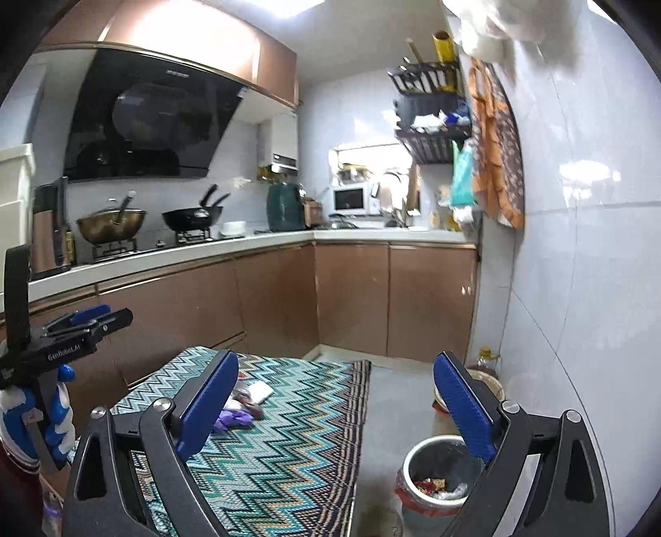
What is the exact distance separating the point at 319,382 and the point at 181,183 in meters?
1.308

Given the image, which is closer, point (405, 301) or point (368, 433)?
point (368, 433)

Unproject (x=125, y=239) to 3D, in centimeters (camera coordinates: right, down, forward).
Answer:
(-81.3, -16.2, 72.2)

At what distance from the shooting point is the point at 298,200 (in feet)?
5.032

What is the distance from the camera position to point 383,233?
4.167 feet

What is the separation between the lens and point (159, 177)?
104.2 centimetres

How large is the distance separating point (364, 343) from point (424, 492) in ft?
3.245

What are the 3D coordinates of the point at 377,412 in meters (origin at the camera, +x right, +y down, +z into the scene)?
(0.190, 0.609, 1.060)

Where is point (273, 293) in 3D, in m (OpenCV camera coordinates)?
(-0.299, 0.058, 1.186)

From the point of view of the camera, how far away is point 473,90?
698mm

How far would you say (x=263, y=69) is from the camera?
105.6 cm

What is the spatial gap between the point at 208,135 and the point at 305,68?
1159mm

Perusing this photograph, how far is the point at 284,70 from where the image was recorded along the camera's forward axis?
121.2cm

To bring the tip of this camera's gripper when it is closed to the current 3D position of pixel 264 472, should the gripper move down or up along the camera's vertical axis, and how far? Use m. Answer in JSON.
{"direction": "down", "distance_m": 0.284}

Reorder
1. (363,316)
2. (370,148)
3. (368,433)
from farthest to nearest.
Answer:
(370,148) → (363,316) → (368,433)

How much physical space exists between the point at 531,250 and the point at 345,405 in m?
0.701

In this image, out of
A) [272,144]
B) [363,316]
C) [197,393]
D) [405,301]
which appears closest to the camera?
[197,393]

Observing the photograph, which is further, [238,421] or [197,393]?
[238,421]

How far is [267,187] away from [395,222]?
1008 millimetres

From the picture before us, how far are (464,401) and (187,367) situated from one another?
2.501 ft

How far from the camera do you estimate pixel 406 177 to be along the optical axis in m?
1.683

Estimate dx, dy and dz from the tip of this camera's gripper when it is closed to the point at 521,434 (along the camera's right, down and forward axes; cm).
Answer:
(5.8, 1.3, -7.5)

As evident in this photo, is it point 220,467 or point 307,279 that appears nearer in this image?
point 220,467

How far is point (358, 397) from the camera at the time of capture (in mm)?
529

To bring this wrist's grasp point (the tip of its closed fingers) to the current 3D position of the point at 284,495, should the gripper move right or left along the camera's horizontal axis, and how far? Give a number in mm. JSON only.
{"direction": "left", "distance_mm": 81}

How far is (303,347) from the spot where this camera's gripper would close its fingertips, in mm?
1378

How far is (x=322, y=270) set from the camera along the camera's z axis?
4.870 feet
